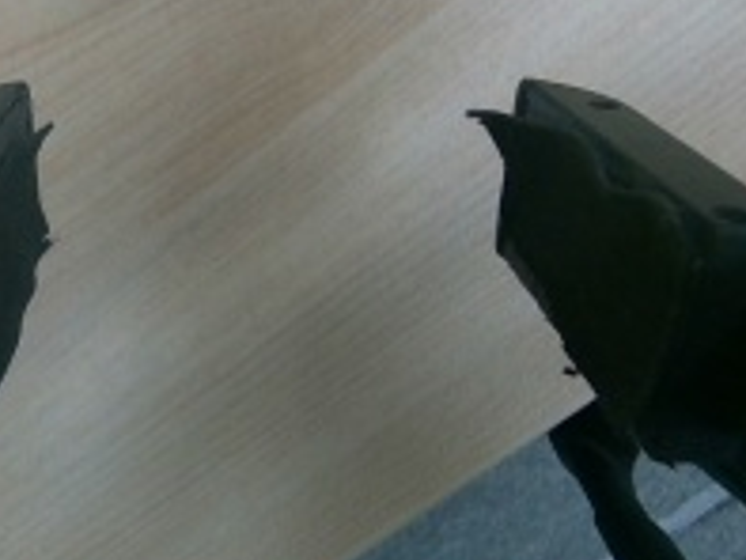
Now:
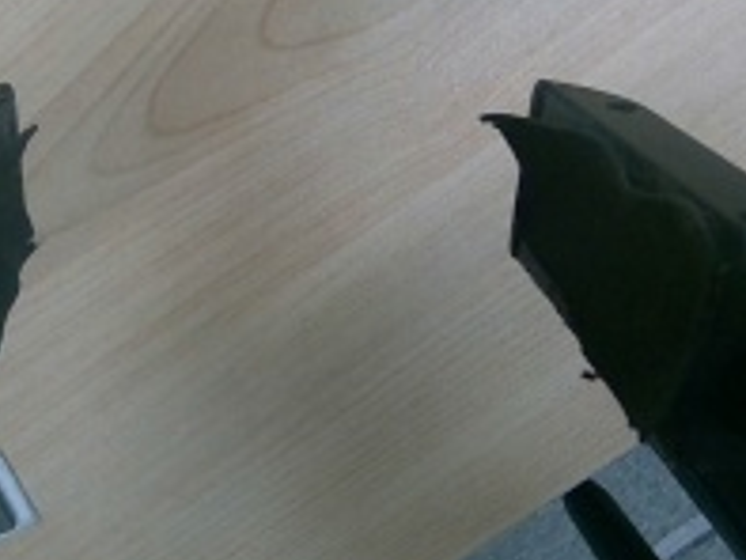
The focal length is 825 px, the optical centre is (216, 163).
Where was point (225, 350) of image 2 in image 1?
[77, 312]
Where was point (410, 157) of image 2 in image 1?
[280, 79]
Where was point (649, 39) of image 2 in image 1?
out of view
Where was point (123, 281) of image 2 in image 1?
out of view
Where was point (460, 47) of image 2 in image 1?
out of view
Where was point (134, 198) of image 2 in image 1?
out of view
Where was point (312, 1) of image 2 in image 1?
out of view
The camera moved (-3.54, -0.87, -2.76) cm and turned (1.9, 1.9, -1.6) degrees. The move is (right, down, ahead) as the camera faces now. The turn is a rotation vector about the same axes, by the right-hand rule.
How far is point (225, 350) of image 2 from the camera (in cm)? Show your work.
In image 1: (77, 312)
Lens distortion: small
Corrected for the turn = (77, 312) rotated by (-1.9, -1.9, 1.6) degrees = (43, 337)
Disparity in x = 43 - 225 = -182 px
Pixels from centre = 43 - 216 = -173 px
Depth = (focal length * move right - pixels from centre * move ahead) / disparity = (825 * (-3.54) - (-173) * (-2.76)) / (-182) = (-2920.5 - 477.48) / (-182) = -3397.98 / (-182) = 18.7 cm
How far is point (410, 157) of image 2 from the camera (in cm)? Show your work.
In image 1: (280, 79)
Lens distortion: small
Corrected for the turn = (280, 79) rotated by (-1.9, -1.9, 1.6) degrees = (254, 108)
Disparity in x = 254 - 410 = -156 px
Pixels from centre = 254 - 216 = 38 px
Depth = (focal length * move right - pixels from centre * move ahead) / disparity = (825 * (-3.54) - 38 * (-2.76)) / (-156) = (-2920.5 - (-104.88)) / (-156) = -2815.62 / (-156) = 18.0 cm
